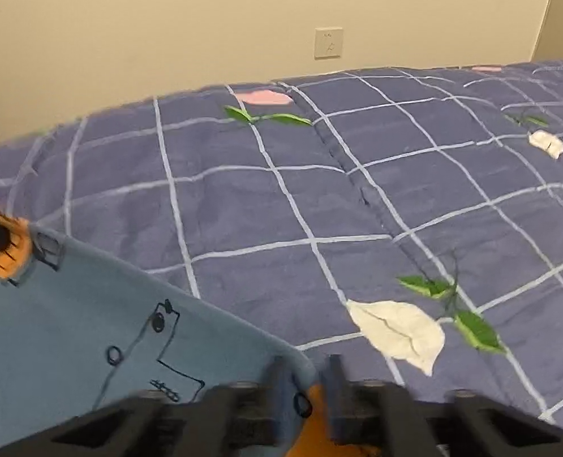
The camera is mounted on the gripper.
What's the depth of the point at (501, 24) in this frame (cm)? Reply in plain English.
In camera coordinates, the point at (501, 24) has a depth of 126.6 centimetres.
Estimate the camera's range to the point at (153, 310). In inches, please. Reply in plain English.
The point at (153, 310) has a depth from the camera of 6.7 inches.
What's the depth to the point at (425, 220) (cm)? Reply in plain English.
In camera coordinates, the point at (425, 220) has a depth of 23.8 centimetres.
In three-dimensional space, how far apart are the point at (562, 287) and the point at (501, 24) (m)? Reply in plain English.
The distance separating the point at (562, 287) and the point at (501, 24) is roughly 1.477 metres.
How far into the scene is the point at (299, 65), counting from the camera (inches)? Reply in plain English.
The point at (299, 65) appears at a camera distance of 46.2 inches.
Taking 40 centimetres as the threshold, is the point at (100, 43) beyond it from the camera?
Yes
